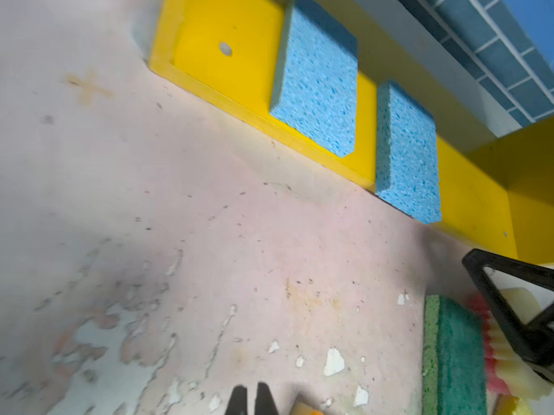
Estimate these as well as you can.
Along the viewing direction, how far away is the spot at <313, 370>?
18.4 centimetres.
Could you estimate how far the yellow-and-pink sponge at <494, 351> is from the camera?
28.9 centimetres from the camera.
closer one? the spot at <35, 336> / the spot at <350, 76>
The spot at <35, 336> is the nearer one.
